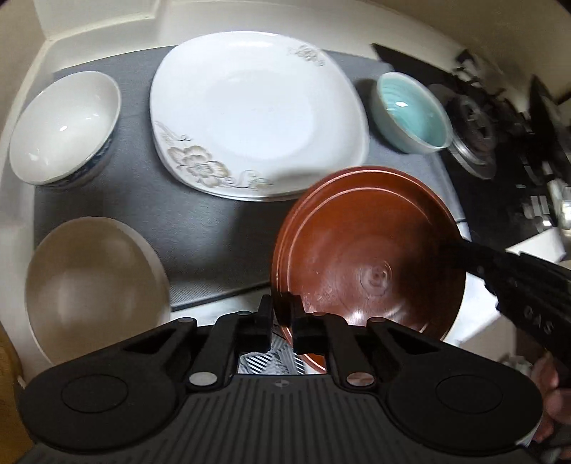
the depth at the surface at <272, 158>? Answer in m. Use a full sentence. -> The distance between the lens and the surface at <272, 158> is 0.240 m.
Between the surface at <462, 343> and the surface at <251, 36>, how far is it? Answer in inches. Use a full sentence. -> From the surface at <251, 36> to the surface at <462, 343> it is 18.3 in.
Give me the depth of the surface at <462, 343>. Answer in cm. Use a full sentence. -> The estimated depth of the surface at <462, 343> from the camera is 27.3 cm.
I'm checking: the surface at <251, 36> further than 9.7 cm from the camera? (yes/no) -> yes
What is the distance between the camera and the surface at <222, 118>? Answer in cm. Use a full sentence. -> Seen from the camera, the surface at <222, 118> lies at a depth of 23.5 cm.
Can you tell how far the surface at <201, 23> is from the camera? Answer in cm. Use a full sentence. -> The surface at <201, 23> lies at roughly 27.7 cm from the camera.
